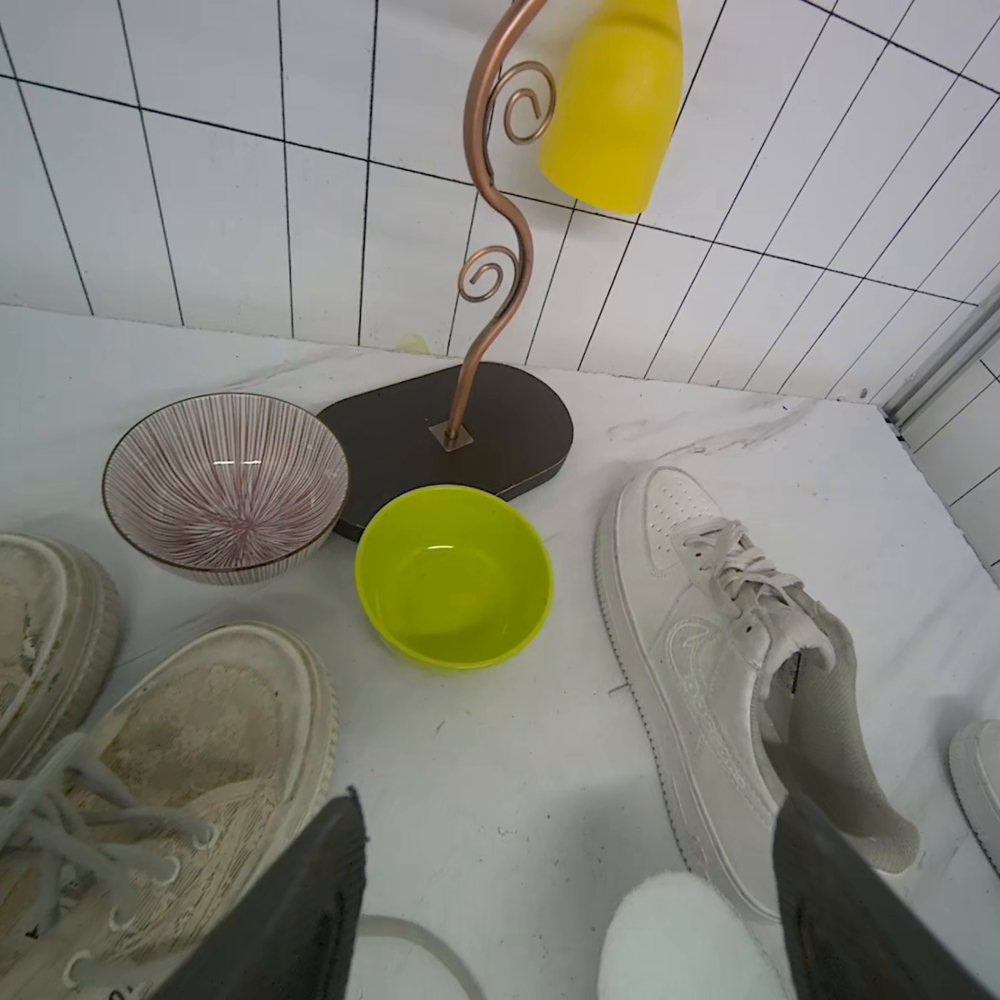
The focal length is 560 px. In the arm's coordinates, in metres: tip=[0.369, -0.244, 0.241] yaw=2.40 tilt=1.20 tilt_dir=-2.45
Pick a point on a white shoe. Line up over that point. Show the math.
White shoe: at (737, 661)
Where the gripper would land: (385, 940)
Gap right in the picture ≈ 0.144 m
Gap up in the picture ≈ 0.105 m
Picture right, in the arm's axes = (cos(yaw), sin(yaw)) = (cos(2.40), sin(2.40)) = (-0.737, 0.675)
Picture up, in the arm's axes = (-sin(yaw), cos(yaw)) = (-0.675, -0.737)
Move = gap right × picture right + gap up × picture up = 0.144 × (-0.737, 0.675) + 0.105 × (-0.675, -0.737) = (-0.177, 0.020) m
Target = tip + move = (0.369, -0.244) + (-0.177, 0.020) = (0.192, -0.224) m
Distance to move = √((-0.177)² + 0.020²) = 0.178 m
Lined up before the move (within 0.02 m)? 0.178 ≥ 0.02, so no
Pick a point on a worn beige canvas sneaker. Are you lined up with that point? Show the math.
Worn beige canvas sneaker: at (65, 890)
Where the gripper would land: (385, 940)
Gap right in the picture ≈ -0.110 m
Gap up in the picture ≈ 0.004 m
Picture right, in the arm's axes = (cos(yaw), sin(yaw)) = (cos(2.40), sin(2.40)) = (-0.737, 0.675)
Picture up, in the arm's axes = (-sin(yaw), cos(yaw)) = (-0.675, -0.737)
Move = gap right × picture right + gap up × picture up = -0.110 × (-0.737, 0.675) + 0.004 × (-0.675, -0.737) = (0.078, -0.077) m
Target = tip + move = (0.369, -0.244) + (0.078, -0.077) = (0.447, -0.321) m
Distance to move = √(0.078² + (-0.077)²) = 0.110 m
Lined up (within 0.02 m)? 0.110 ≥ 0.02, so no
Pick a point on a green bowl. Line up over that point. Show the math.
Green bowl: at (454, 564)
Where the gripper would land: (385, 940)
Gap right in the picture ≈ 0.008 m
Gap up in the picture ≈ 0.184 m
Picture right, in the arm's axes = (cos(yaw), sin(yaw)) = (cos(2.40), sin(2.40)) = (-0.737, 0.675)
Picture up, in the arm's axes = (-sin(yaw), cos(yaw)) = (-0.675, -0.737)
Move = gap right × picture right + gap up × picture up = 0.008 × (-0.737, 0.675) + 0.184 × (-0.675, -0.737) = (-0.130, -0.130) m
Target = tip + move = (0.369, -0.244) + (-0.130, -0.130) = (0.239, -0.374) m
Distance to move = √((-0.130)² + (-0.130)²) = 0.184 m
Lined up before the move (within 0.02 m)? 0.184 ≥ 0.02, so no
